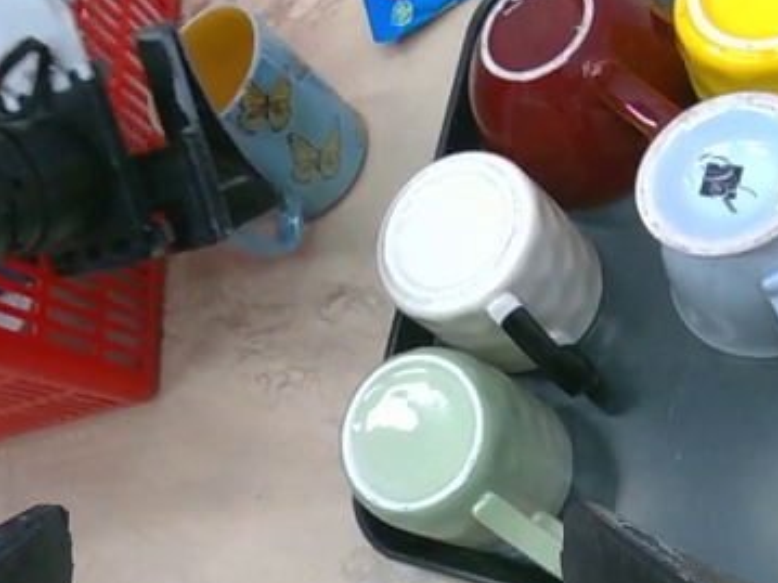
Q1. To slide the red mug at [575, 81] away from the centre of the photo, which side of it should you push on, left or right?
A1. left

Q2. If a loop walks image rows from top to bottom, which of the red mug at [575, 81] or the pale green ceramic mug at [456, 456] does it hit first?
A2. the red mug

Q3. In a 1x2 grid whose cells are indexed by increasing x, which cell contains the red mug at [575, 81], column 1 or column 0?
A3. column 1

